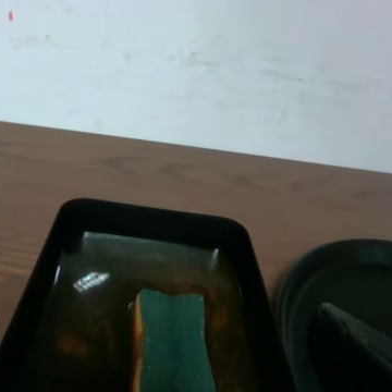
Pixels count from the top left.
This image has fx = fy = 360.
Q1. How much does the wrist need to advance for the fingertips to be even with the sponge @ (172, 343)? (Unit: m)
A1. Something like 0.102 m.

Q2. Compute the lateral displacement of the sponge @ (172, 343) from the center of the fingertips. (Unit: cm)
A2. 1.4 cm right, approximately.

